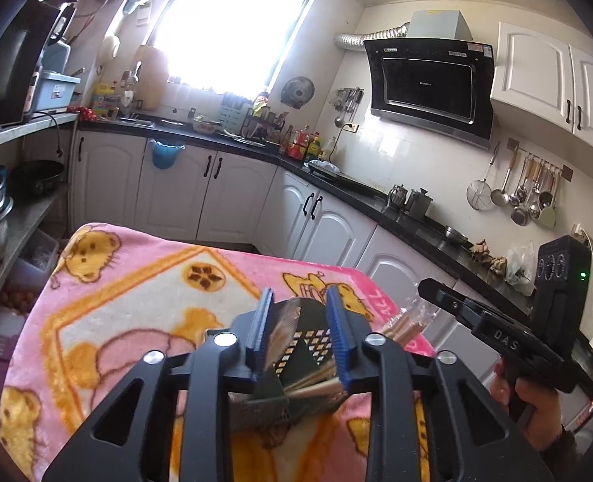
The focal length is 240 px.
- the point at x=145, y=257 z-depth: 41.7 cm
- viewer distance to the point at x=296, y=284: 54.8 cm
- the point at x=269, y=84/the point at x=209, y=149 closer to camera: the point at x=209, y=149
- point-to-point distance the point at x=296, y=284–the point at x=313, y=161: 118.3 cm
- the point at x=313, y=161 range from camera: 154.1 cm
